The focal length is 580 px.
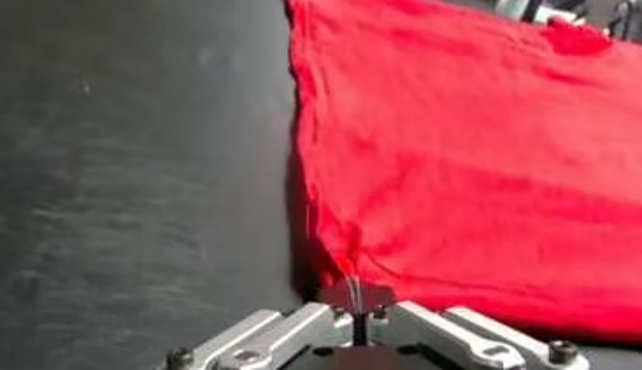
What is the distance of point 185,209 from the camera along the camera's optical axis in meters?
0.263

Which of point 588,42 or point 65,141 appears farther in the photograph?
point 588,42

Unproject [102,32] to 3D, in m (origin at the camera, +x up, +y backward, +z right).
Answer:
(0.100, -0.372, -0.142)

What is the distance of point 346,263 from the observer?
26.2cm

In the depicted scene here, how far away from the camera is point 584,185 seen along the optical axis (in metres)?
0.358

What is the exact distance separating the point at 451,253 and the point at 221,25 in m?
0.254

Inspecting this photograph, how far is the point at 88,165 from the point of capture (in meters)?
0.271

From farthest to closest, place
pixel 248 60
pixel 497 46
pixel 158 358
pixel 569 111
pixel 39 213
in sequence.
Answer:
pixel 497 46 → pixel 569 111 → pixel 248 60 → pixel 39 213 → pixel 158 358

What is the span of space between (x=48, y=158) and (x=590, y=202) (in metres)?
0.298

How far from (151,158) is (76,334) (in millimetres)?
106

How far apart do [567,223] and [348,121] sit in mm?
139

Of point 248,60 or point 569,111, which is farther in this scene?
point 569,111

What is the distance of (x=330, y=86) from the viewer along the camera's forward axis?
14.97 inches

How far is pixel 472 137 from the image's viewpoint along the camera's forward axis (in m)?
0.376

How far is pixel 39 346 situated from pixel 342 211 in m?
0.140

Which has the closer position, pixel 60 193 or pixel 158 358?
pixel 158 358

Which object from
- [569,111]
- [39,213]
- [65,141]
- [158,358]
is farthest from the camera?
[569,111]

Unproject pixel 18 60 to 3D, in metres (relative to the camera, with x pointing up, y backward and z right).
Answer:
(0.071, -0.324, -0.171)

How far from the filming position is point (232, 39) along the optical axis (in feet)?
1.354

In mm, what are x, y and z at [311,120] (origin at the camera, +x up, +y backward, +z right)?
(39, -340, -6)

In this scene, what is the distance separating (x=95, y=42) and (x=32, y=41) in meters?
0.036

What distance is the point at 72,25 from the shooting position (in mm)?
370

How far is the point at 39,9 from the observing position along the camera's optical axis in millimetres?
376
